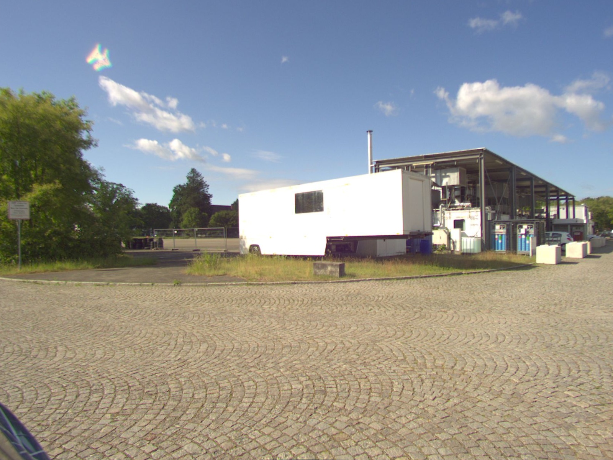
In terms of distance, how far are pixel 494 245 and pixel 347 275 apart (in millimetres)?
16419

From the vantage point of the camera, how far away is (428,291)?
10601mm

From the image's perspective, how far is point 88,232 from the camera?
18714 millimetres

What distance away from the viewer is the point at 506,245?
24812mm

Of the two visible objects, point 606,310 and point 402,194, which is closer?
point 606,310

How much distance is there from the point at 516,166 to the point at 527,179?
25.3 feet

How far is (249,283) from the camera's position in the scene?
11973 mm

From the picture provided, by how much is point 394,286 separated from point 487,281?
3150mm

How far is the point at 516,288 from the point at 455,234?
1614 centimetres

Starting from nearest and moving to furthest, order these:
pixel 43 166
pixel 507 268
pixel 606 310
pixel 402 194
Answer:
pixel 606 310
pixel 402 194
pixel 507 268
pixel 43 166

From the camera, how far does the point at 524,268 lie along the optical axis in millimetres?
16378

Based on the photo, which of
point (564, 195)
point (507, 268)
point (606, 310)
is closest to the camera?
point (606, 310)

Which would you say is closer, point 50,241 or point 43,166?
point 50,241

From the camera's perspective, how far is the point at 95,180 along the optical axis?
20252mm

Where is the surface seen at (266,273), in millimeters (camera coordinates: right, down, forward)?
(-1404, 1476, 13401)

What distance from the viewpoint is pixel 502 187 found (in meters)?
36.1

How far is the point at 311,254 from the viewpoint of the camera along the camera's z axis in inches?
693

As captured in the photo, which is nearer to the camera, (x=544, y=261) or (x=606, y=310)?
(x=606, y=310)

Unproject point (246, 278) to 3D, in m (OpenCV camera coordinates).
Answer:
(-1.98, 1.59, 12.80)

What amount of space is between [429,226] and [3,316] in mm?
13996

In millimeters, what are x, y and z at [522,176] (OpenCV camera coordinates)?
(21701, -5169, 38244)

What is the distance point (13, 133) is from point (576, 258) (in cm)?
2998

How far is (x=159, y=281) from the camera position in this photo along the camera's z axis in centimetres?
1264
